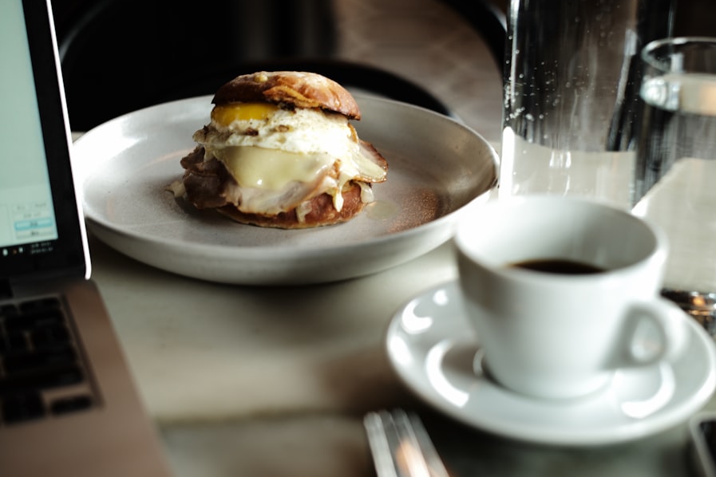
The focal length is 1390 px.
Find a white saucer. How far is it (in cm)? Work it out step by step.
Location: (517, 416)
Edge pixels: (388, 354), (699, 407)
Span in pixels = sqrt((699 - 388)^2 + (407 - 354)^2) = 315 px
True span: about 13.2 cm
Depth = focal length * true span / span in pixels = 1390 * 13.2 / 315 = 58.2 cm
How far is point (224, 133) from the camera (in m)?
0.758
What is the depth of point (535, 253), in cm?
61.3
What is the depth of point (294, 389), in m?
0.610
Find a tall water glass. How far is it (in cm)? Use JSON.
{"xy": [706, 167], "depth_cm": 64.0}
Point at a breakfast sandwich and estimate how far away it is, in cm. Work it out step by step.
Location: (282, 154)
Edge pixels: (181, 159), (377, 152)
Span in pixels = sqrt((377 - 181)^2 + (159 - 152)^2) = 196 px
True span: about 10.6 cm
Depth = focal length * true span / span in pixels = 1390 * 10.6 / 196 = 75.2 cm
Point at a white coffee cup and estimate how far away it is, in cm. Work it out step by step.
Location: (561, 305)
Edge pixels: (454, 241), (682, 349)
Span in pixels = sqrt((682 - 454)^2 + (349 - 241)^2) = 252 px
True span: about 10.4 cm
Depth = focal length * true span / span in pixels = 1390 * 10.4 / 252 = 57.4 cm
